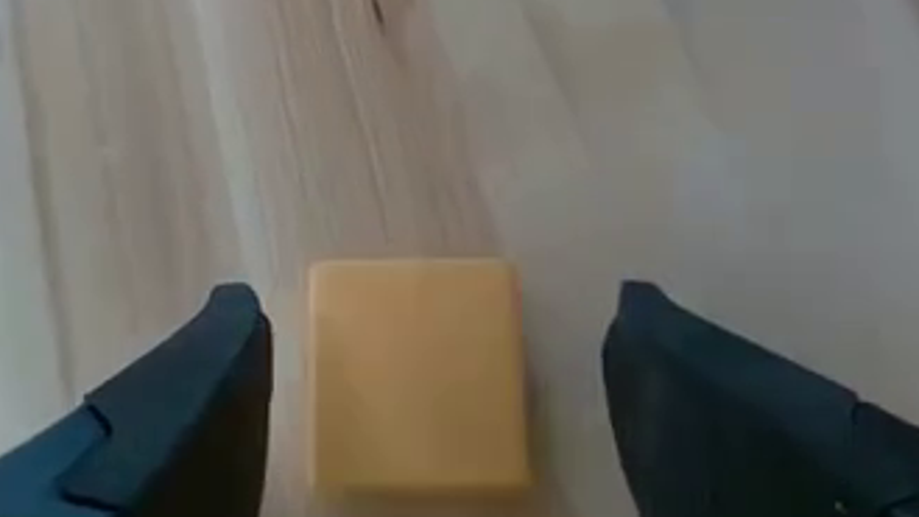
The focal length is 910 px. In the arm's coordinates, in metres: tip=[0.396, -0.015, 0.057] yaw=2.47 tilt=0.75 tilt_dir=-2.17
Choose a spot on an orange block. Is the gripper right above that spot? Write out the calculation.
Orange block: pixel (414, 353)
Going straight down, the gripper lands at: (433, 358)
Gap right in the picture ≈ -0.002 m
Gap up in the picture ≈ 0.001 m
Picture right, in the arm's axes = (cos(yaw), sin(yaw)) = (cos(2.47), sin(2.47)) = (-0.783, 0.622)
Picture up, in the arm's axes = (-sin(yaw), cos(yaw)) = (-0.622, -0.783)
Move = gap right · picture right + gap up · picture up = -0.002 · (-0.783, 0.622) + 0.001 · (-0.622, -0.783) = (0.001, -0.002) m
Goal = tip + move = (0.396, -0.015) + (0.001, -0.002) = (0.397, -0.017) m
Length of the move = √(0.001² + (-0.002)²) = 0.002 m
Lined up (within 0.02 m)? 0.002 < 0.02, so yes
